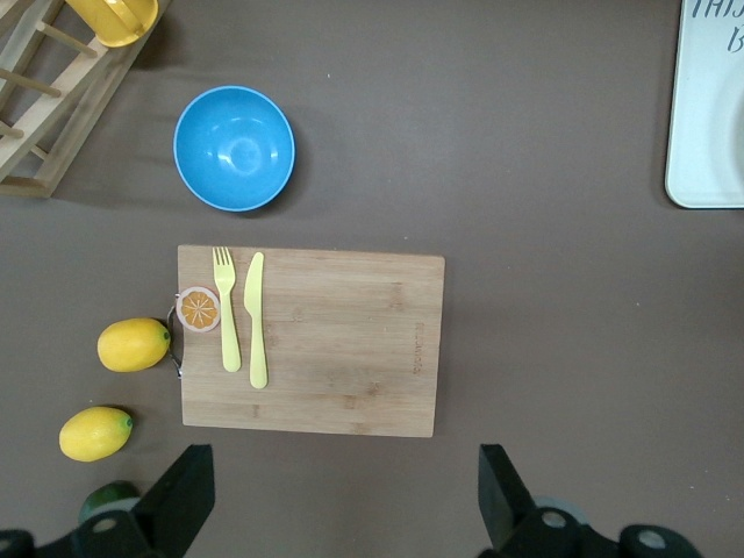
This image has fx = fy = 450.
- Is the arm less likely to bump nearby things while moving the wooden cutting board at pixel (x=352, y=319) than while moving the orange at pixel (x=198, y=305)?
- No.
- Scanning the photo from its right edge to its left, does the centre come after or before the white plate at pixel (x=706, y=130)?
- After.
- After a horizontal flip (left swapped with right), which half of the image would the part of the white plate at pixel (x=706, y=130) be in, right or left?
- Left.
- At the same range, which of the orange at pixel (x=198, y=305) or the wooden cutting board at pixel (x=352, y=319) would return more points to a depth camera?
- The wooden cutting board.
